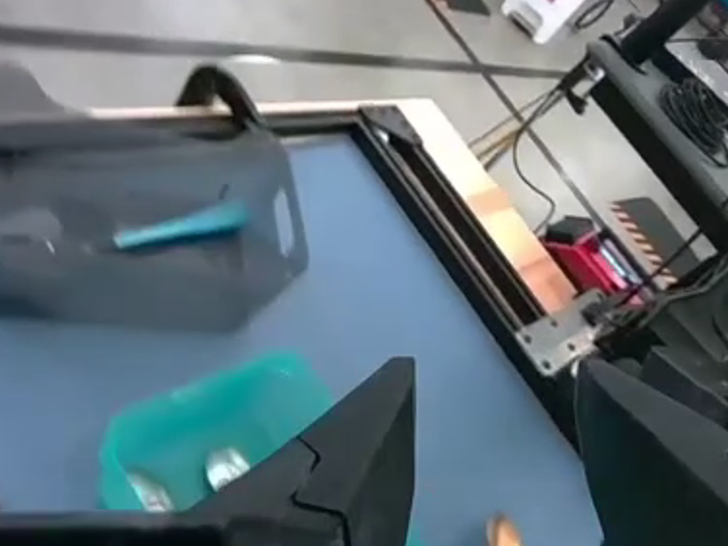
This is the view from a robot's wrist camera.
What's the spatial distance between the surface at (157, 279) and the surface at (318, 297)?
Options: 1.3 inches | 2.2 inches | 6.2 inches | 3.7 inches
6.2 inches
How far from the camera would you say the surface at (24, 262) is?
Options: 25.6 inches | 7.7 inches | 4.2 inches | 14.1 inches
14.1 inches
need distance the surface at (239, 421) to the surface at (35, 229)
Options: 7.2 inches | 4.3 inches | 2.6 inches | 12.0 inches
7.2 inches
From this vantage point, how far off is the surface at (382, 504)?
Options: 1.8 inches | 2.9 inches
2.9 inches
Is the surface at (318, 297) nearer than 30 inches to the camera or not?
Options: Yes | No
Yes
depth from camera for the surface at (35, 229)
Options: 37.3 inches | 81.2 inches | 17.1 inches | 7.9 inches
17.1 inches
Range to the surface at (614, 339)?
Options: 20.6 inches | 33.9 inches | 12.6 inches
20.6 inches
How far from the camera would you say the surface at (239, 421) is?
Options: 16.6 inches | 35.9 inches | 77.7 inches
16.6 inches
